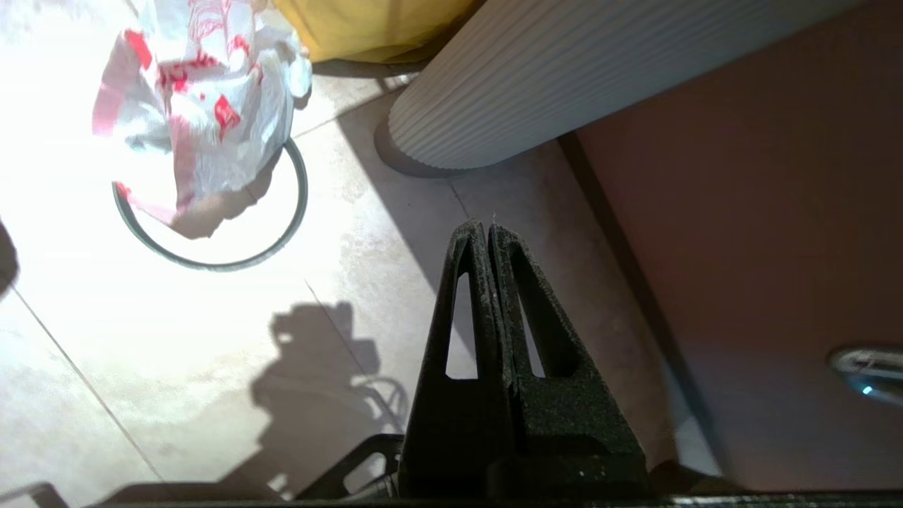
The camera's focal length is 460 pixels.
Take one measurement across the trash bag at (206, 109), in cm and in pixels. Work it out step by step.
Actual size ≈ 20.0 cm
Opposite edges: (118, 36), (267, 160)
Size in pixels = √((267 − 118)² + (160 − 36)²) = 194 px
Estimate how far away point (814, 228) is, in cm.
58.3
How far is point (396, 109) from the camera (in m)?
0.676
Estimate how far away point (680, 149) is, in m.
0.716
